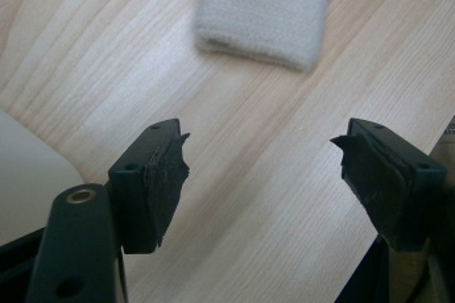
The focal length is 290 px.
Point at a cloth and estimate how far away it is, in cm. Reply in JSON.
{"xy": [260, 23], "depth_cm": 16.7}
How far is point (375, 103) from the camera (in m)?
0.183
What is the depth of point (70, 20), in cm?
17.3
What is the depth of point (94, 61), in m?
0.170
